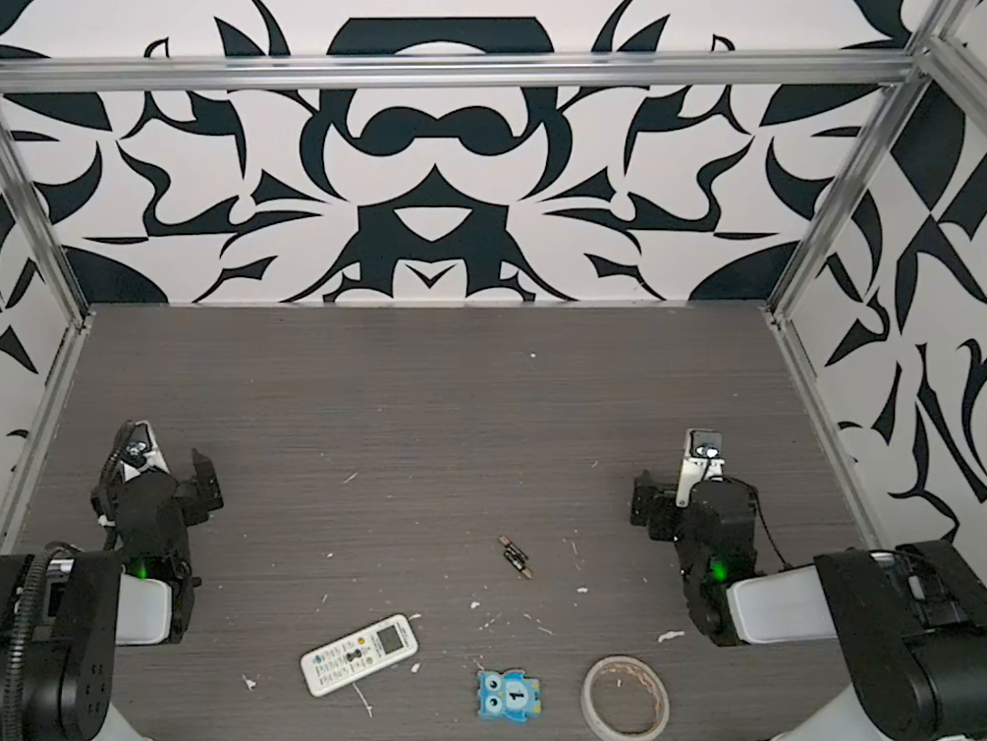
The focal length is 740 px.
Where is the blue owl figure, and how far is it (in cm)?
(515, 694), 82.8 cm
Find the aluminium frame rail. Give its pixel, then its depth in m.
(208, 66), 0.960 m
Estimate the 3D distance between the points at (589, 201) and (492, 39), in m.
0.299
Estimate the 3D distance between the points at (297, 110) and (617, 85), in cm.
42.7
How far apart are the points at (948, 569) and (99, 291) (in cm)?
118.4
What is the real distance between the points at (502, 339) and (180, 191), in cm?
55.3
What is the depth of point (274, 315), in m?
1.223
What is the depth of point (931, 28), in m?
0.903
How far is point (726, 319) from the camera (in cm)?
123.9
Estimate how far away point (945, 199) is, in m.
0.915
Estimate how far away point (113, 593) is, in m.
0.532
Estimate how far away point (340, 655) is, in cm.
84.9
